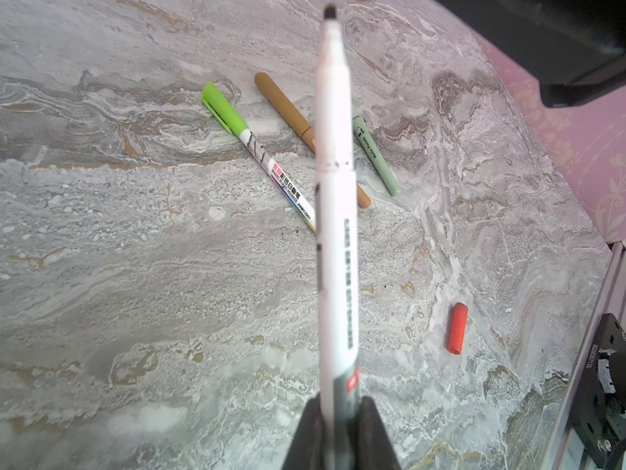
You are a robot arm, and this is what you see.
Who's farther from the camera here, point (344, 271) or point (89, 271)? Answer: Point (89, 271)
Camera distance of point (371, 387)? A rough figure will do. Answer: 9 inches
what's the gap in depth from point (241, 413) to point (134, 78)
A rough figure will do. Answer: 2 inches
